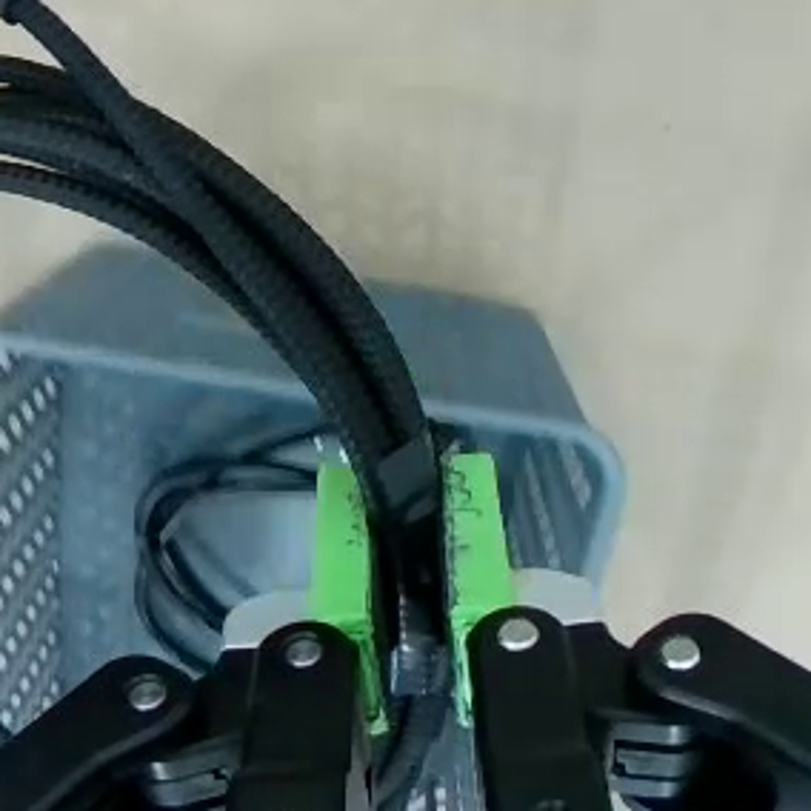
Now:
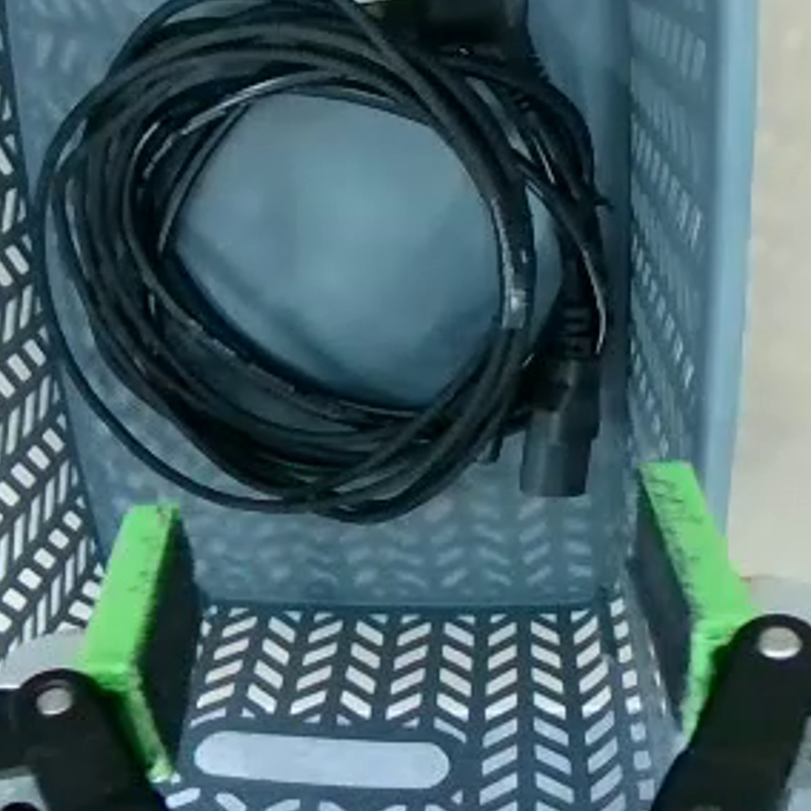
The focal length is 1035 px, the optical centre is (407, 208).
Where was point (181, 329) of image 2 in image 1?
[166, 590]
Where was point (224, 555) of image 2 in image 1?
hidden
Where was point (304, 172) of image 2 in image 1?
[274, 506]
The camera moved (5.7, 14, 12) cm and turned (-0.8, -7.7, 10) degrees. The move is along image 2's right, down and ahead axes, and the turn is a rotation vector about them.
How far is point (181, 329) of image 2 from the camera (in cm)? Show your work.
Same point in image 1: (166, 590)
Lens distortion: too large to triangulate
Depth by eye ≈ 33.9 cm
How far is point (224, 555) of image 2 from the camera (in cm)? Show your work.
Same point in image 1: hidden, so can't triangulate
Depth by eye ≈ 37.6 cm
